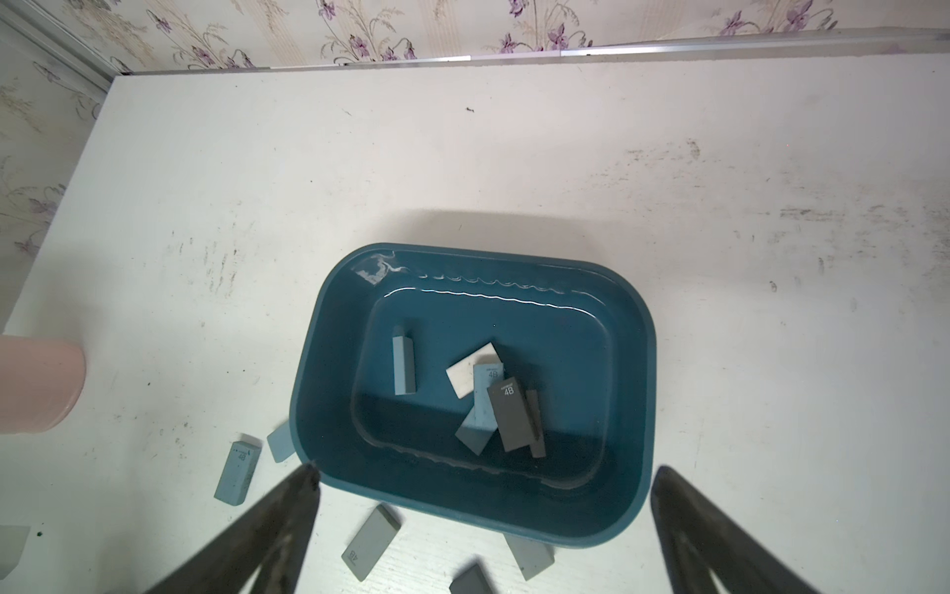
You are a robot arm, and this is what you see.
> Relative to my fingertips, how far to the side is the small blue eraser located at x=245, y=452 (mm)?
Left: 212 millimetres.
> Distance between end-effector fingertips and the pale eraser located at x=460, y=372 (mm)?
187 millimetres.
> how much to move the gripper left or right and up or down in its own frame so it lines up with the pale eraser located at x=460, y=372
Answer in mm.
Left: 17 millimetres / down: 92 millimetres.
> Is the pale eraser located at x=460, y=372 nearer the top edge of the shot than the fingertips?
Yes.
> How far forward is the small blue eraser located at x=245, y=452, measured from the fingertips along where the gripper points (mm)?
145 millimetres.
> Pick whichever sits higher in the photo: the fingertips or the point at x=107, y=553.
The fingertips.
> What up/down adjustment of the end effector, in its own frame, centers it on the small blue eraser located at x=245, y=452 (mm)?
Down: 165 millimetres.
